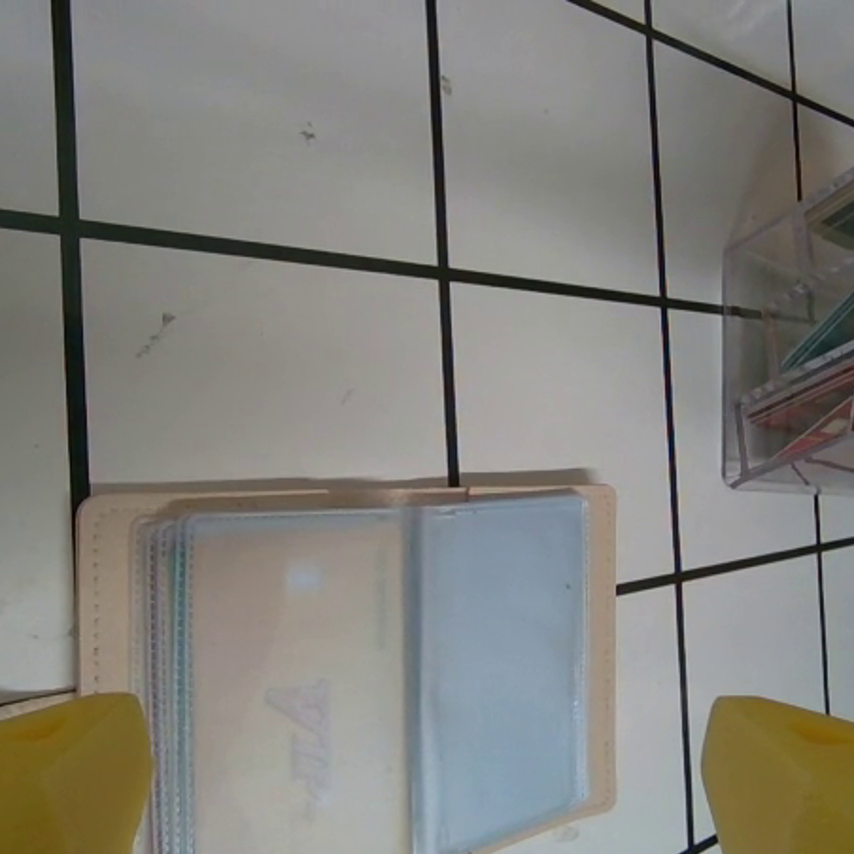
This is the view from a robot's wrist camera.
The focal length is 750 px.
Report the longest visible dimension of the light blue card at <499, 669>. Use mm. A rough figure will do. Say it as you would aloud.

Ninety-seven millimetres.

